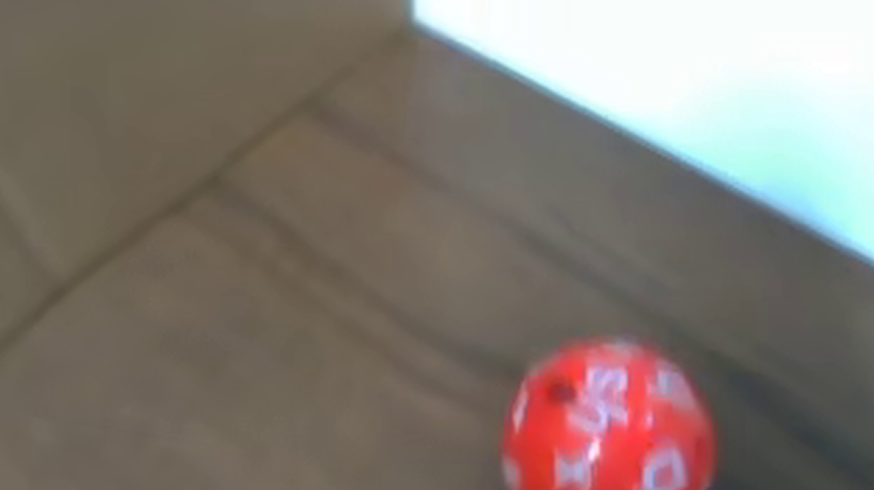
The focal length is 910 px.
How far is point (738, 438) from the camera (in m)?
0.323
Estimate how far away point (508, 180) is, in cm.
39.5
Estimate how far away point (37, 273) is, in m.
0.355
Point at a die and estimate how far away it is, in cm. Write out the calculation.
Position in the image: (609, 449)
Edges: (502, 448), (715, 448)
Size in the image = 715 − 502 = 213 px
Real size ≈ 6.2 cm
Depth = focal length × real size / size in the image = 910 × 6.2 / 213 = 26.5 cm
